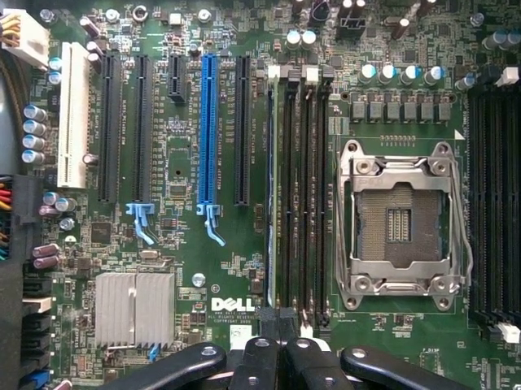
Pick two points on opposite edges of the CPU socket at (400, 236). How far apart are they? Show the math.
Actual size ≈ 8.4 cm
Edge pixels: (400, 156), (400, 295)
Apparent size = 295 - 156 = 139 px
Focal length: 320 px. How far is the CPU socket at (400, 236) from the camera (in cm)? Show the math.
Distance from the camera = focal length · actual size / apparent size = 320 · 8.4 / 139 = 19.3 cm
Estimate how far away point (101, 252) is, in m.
0.198
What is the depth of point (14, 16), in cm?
17.9
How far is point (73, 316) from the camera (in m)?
0.197
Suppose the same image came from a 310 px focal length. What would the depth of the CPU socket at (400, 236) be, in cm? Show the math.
Distance from the camera = focal length · actual size / apparent size = 310 · 8.4 / 139 = 18.7 cm
